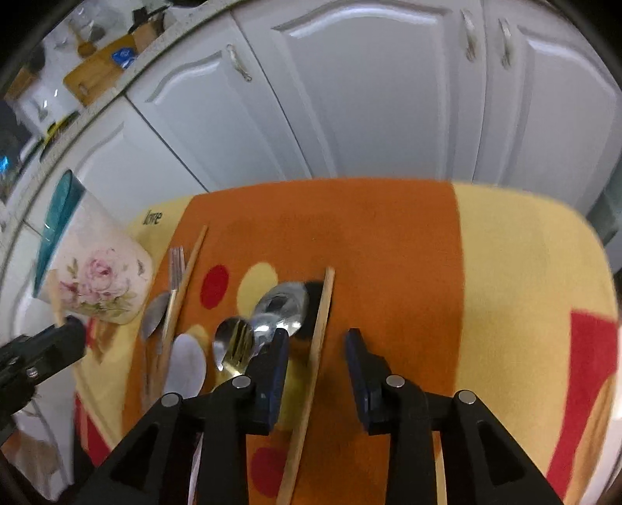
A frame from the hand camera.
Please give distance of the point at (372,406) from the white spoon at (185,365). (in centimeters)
approx 13.0 centimeters

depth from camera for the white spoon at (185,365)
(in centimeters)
14.1 centimeters.

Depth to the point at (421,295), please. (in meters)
Its depth is about 0.124 meters.

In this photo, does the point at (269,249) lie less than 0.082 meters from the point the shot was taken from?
No

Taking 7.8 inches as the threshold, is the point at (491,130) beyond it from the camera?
Yes

